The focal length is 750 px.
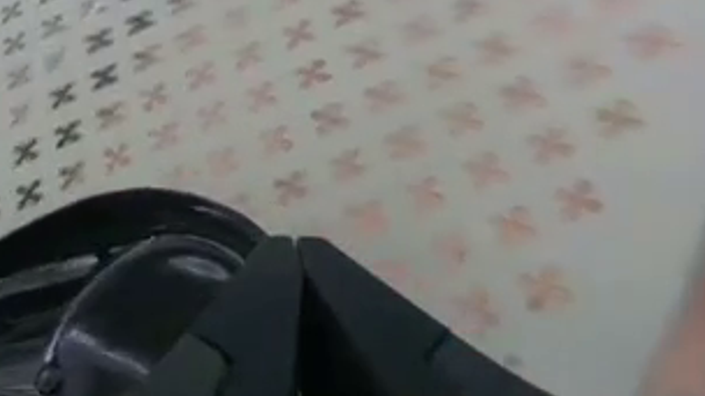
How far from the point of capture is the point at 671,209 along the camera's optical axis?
125 mm

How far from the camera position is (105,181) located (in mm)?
155

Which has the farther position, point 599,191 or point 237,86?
point 237,86

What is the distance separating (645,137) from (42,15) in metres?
0.140

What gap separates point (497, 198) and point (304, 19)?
5.8 centimetres

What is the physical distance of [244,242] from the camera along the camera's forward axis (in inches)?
5.31

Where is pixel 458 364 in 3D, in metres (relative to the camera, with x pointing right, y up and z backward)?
(0.009, -0.015, -0.072)

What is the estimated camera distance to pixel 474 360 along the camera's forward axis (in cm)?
7.3

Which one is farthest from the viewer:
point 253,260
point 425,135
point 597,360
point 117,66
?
point 117,66

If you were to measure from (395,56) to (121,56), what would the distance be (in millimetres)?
65

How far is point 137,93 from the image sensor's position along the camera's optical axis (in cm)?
16.2

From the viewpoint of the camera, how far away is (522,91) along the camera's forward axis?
0.459ft

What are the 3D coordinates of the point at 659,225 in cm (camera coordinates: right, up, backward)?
(4.6, -0.4, -12.5)

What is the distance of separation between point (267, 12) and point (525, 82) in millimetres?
57

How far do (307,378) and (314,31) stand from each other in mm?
86

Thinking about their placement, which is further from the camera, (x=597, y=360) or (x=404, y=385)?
(x=597, y=360)

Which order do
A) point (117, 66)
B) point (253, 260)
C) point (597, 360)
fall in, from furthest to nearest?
point (117, 66)
point (597, 360)
point (253, 260)

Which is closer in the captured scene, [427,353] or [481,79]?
[427,353]

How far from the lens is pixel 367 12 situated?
0.156 meters

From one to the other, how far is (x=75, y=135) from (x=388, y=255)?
7.8 centimetres

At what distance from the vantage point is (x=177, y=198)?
0.141m

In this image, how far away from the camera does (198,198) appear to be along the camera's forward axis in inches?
5.59

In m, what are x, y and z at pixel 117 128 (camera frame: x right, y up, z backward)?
(-0.052, 0.015, -0.160)
